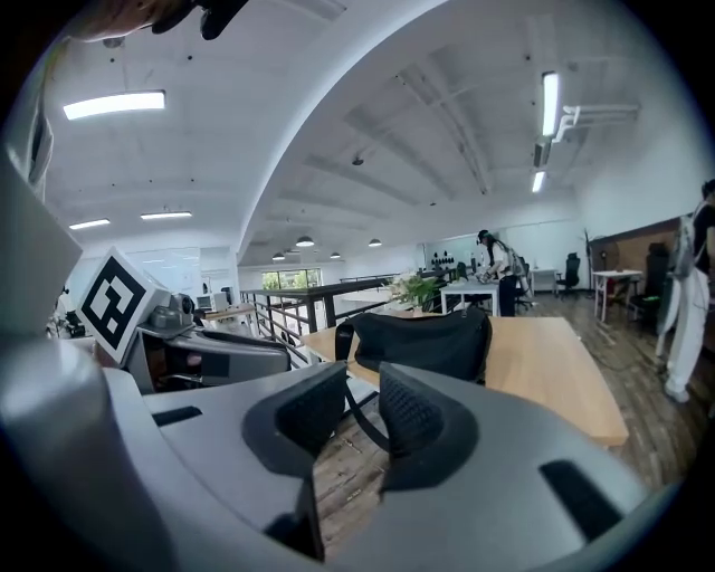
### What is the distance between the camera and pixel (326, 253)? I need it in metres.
6.67 metres

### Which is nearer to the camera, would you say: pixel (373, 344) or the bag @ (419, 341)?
the bag @ (419, 341)

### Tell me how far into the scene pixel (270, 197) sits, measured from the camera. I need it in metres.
1.80 metres

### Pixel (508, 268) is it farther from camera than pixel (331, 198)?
no

